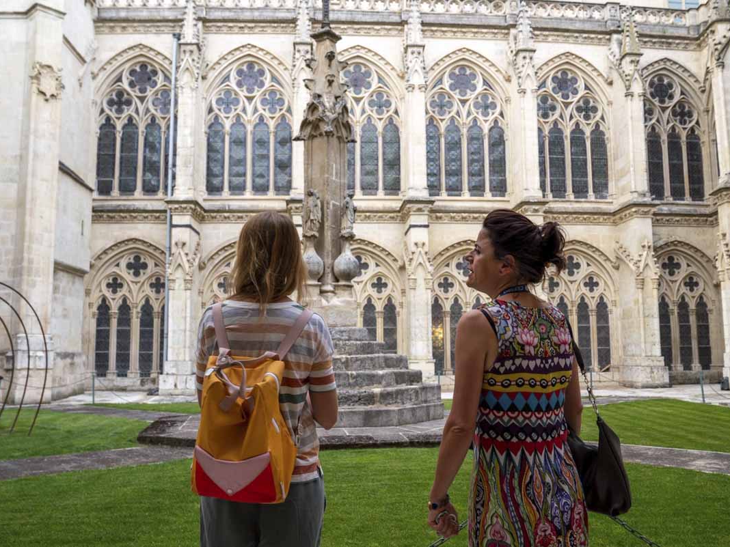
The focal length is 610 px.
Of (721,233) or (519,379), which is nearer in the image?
(519,379)

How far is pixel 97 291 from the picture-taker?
21.3 m

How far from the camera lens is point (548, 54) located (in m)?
23.5

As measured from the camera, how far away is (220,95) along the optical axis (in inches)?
897

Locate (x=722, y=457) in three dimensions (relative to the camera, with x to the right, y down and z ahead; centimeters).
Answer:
(460, 237, 781)

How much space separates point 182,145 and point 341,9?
790 cm

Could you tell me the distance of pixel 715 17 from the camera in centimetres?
2197

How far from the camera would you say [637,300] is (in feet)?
69.6

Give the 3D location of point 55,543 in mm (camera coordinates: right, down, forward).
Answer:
(-2293, 2002, 4563)

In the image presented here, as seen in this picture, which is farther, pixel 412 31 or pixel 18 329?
pixel 412 31

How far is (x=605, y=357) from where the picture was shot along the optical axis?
2252 cm

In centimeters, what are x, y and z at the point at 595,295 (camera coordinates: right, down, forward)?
(859, 81, 2268)

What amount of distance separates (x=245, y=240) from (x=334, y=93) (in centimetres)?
847

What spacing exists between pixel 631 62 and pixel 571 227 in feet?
20.7

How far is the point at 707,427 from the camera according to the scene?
10693 millimetres

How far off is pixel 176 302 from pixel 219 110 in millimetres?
7617

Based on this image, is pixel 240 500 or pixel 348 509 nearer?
pixel 240 500

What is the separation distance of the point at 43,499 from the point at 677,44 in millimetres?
26381

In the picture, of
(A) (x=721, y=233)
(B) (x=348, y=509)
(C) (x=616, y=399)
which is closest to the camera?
(B) (x=348, y=509)

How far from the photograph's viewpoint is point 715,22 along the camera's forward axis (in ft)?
71.9

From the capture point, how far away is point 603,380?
867 inches

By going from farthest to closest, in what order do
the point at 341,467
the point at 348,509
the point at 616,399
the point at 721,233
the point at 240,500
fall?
the point at 721,233 → the point at 616,399 → the point at 341,467 → the point at 348,509 → the point at 240,500

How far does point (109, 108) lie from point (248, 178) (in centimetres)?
579
